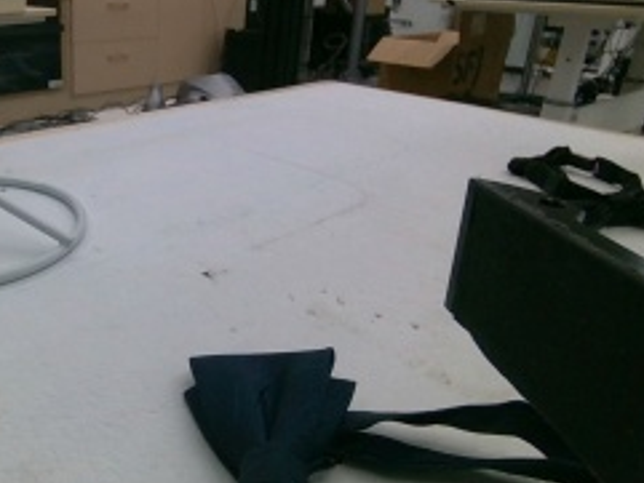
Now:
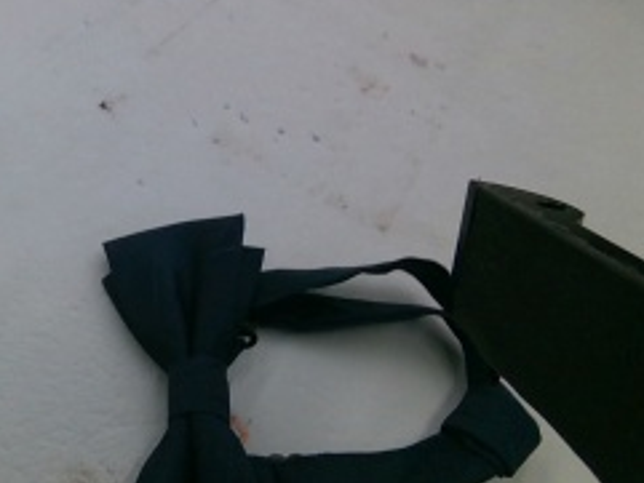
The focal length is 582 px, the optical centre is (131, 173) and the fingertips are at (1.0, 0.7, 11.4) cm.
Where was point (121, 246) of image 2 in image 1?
[207, 362]
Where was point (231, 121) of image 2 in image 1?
[327, 301]
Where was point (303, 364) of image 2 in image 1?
out of view
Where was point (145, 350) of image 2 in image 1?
[218, 458]
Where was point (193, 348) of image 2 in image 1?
[271, 442]
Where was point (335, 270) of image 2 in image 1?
[427, 413]
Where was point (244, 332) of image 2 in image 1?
[328, 454]
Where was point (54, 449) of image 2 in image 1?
out of view
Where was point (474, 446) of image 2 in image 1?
out of view
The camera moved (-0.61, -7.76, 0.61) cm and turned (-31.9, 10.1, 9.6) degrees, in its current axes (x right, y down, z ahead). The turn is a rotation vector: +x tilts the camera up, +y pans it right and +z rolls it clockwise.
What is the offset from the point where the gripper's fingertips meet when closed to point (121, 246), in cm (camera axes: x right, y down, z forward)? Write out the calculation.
In image 1: (207, 362)
Lens distortion: small
Without the rotation = (207, 362) rotated by (31.9, -10.1, -9.6) degrees = (104, 23)
Disparity in y = 23 − 246 = -223 px
Pixels from centre = 23 − 173 = -150 px
Depth = (focal length × move down − pixels from centre × move ahead) ÷ disparity = (582 × (-7.76) − (-150) × 0.61) ÷ (-223) = (-4516.32 − (-91.5)) ÷ (-223) = -4424.82 ÷ (-223) = 19.8 cm
Right of the camera = (x − centre x) × depth ÷ focal length = (121 − 131) × 19.8 ÷ 582 = -0.3 cm
Down from the camera = (y − centre y) × depth ÷ focal length = (246 − 173) × 19.8 ÷ 582 = 2.5 cm
From the fingertips = (right, down, depth) − fingertips = (-0.3, 2.5, 19.8) − (1.0, 0.7, 11.4) = (-1.3, 1.8, 8.4) cm
Between the fingers? no
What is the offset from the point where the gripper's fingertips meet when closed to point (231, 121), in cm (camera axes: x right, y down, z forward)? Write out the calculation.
In image 1: (327, 301)
Lens distortion: small
Without the rotation = (327, 301) rotated by (31.9, -10.1, -9.6) degrees = (213, -58)
Disparity in y = -58 − 121 = -179 px
Pixels from centre = -58 − 173 = -231 px
Depth = (focal length × move down − pixels from centre × move ahead) ÷ disparity = (582 × (-7.76) − (-231) × 0.61) ÷ (-179) = (-4516.32 − (-140.91)) ÷ (-179) = -4375.41 ÷ (-179) = 24.4 cm
Right of the camera = (x − centre x) × depth ÷ focal length = (231 − 131) × 24.4 ÷ 582 = 4.2 cm
Down from the camera = (y − centre y) × depth ÷ focal length = (121 − 173) × 24.4 ÷ 582 = -2.2 cm
From the fingertips = (right, down, depth) − fingertips = (4.2, -2.2, 24.4) − (1.0, 0.7, 11.4) = (3.2, -2.9, 13.0) cm
Between the fingers? no
